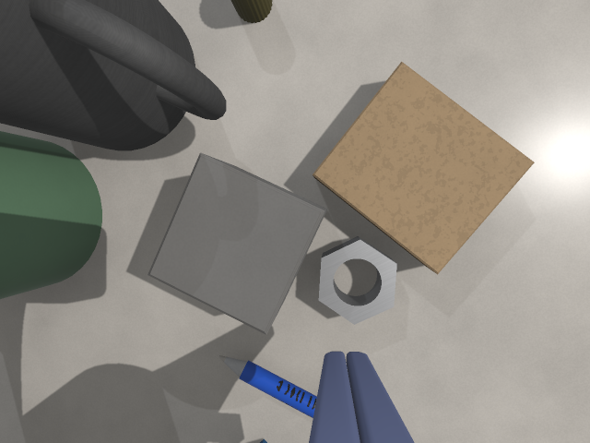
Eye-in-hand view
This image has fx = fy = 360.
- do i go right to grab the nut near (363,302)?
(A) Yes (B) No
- (A)
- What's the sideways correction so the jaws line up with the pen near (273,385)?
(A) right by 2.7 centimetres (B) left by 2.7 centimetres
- (B)
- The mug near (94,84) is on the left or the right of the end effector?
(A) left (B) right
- (A)
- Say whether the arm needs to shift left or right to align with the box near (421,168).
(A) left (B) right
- (B)
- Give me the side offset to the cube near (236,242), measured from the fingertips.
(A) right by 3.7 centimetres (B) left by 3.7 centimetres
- (B)
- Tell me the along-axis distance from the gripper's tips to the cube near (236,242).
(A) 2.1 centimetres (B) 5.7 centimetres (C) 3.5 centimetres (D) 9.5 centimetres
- (A)
